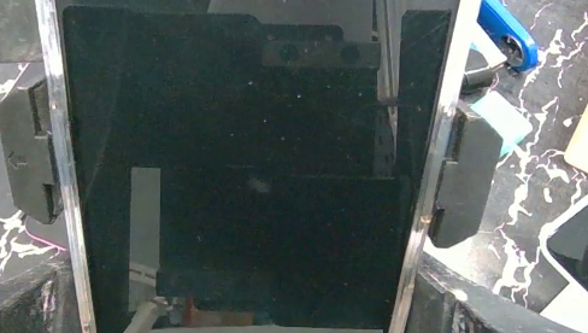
From the camera, how far is the spot at pixel (x=135, y=228), in mm? Tell me briefly.
Answer: It's 107 millimeters away.
What's the distance to the spot at pixel (x=536, y=240) from the camera position, in mm? Tell me briefly.
Answer: Its depth is about 387 millimeters.
What's the distance from my viewpoint to the spot at pixel (x=240, y=331), in mm? Tell me briefly.
Answer: Roughly 117 millimeters.
What is the direct line distance between the spot at pixel (x=536, y=240) and the spot at pixel (x=135, y=228), in mm? Tell me briefly.
Answer: I get 353 millimeters.
I want to know how far the spot at pixel (x=145, y=146) is from the camera. Use mm. Tell me briefly.
Answer: Somewhere near 99 millimeters.
Relative to the camera, is the spot at pixel (x=562, y=235) nearer than the spot at pixel (x=353, y=15)?
Answer: No.
I want to know how far the spot at pixel (x=305, y=71) is from the camera. Use mm. Tell me briefly.
Answer: Around 94 millimeters.
